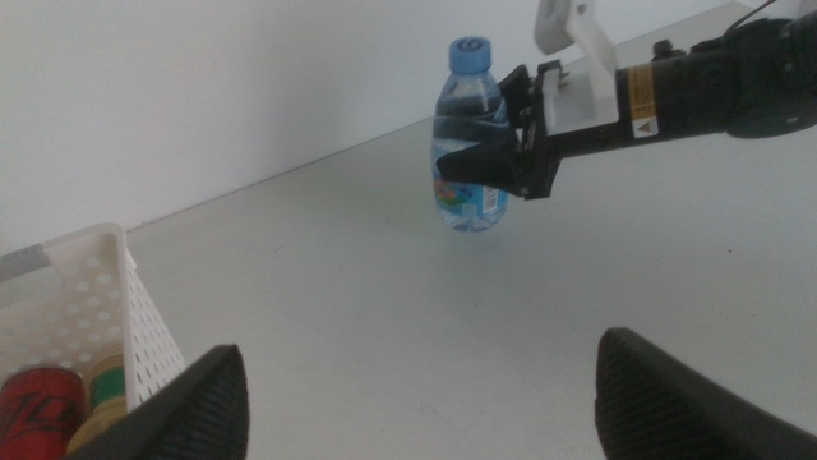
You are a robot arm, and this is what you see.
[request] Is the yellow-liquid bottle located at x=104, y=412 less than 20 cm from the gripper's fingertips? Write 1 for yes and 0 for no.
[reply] 0
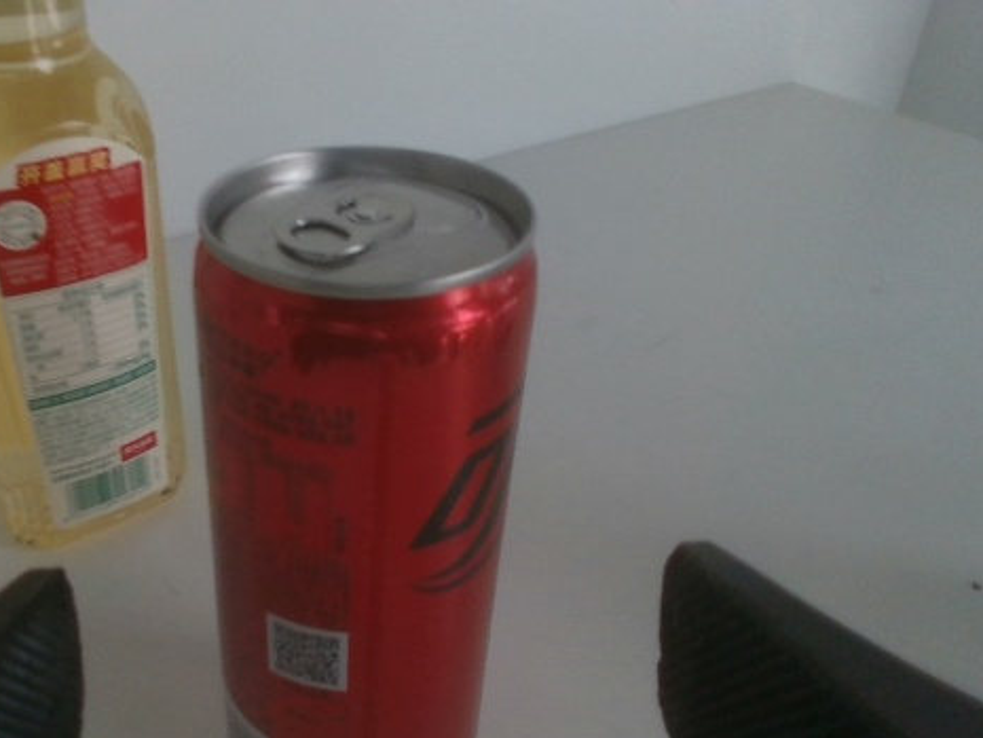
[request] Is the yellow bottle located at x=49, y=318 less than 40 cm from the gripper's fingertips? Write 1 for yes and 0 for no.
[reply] 1
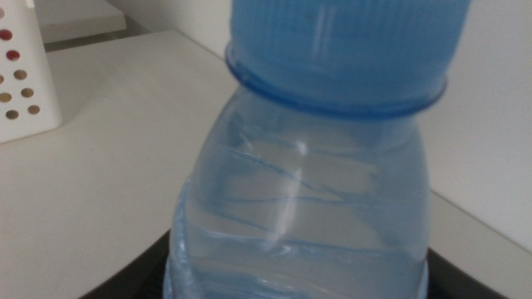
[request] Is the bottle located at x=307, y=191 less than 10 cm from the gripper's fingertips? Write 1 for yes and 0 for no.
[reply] 0
